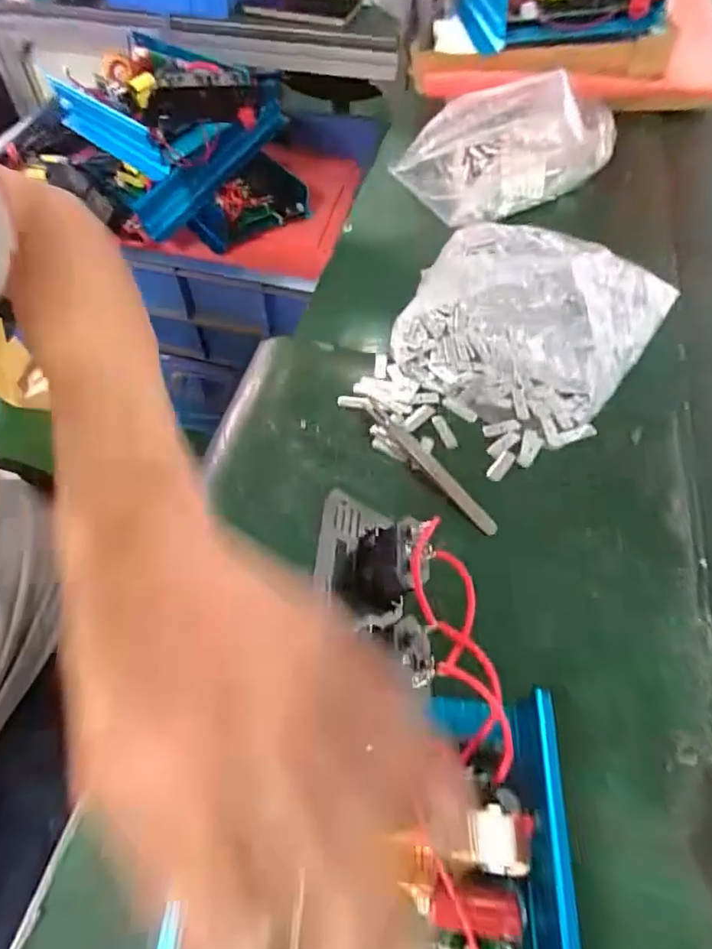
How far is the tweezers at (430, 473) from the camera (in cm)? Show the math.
Edges: (375, 413), (496, 534)
Actual size parallel to the image plane ≈ 11.1 cm
Size in the image = sqrt((496 - 375)^2 + (534 - 413)^2) = 171 px
Focal length ≈ 550 px
Distance from the camera = focal length * actual size / size in the image = 550 * 11.1 / 171 = 35.7 cm
